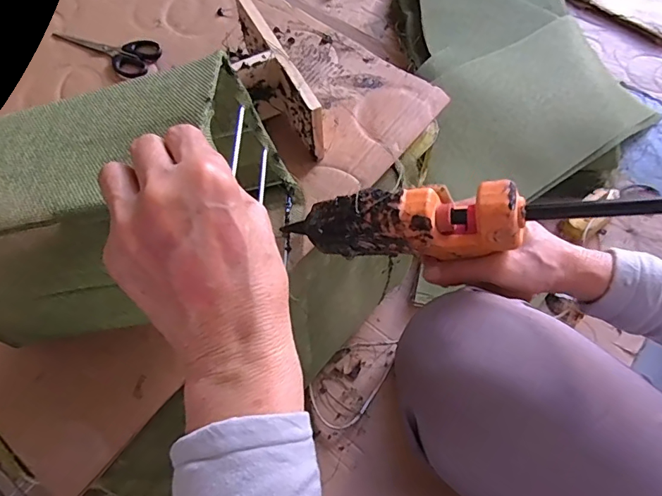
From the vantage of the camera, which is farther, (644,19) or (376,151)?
(644,19)

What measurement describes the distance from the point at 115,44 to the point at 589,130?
804mm

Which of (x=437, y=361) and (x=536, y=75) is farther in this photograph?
(x=536, y=75)

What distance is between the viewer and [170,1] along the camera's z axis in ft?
2.076

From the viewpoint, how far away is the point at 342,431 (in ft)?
2.292

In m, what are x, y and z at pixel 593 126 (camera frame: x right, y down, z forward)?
(0.491, -0.227, 0.866)

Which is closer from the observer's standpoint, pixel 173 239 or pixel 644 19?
pixel 173 239

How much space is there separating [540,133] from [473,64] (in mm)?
188

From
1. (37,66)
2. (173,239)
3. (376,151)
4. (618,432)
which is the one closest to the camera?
(173,239)

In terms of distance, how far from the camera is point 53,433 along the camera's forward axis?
39.0cm

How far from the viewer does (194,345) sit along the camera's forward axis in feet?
0.674

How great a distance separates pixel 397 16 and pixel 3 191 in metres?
1.005

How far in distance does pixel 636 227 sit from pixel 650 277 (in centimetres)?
61.9

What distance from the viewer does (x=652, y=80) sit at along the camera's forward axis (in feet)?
3.313

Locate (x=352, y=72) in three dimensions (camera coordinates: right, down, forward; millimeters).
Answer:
(27, -216, 573)

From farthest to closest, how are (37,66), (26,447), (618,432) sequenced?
(37,66) → (26,447) → (618,432)

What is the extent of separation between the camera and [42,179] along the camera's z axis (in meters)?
0.294

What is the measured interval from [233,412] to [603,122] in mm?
925

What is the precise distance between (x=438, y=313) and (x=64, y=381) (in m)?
0.336

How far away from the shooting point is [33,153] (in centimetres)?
31.4

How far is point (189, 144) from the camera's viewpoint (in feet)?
0.692

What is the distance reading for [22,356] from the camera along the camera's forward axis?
0.414 metres

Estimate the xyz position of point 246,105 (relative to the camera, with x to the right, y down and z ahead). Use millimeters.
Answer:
(-65, -110, 357)
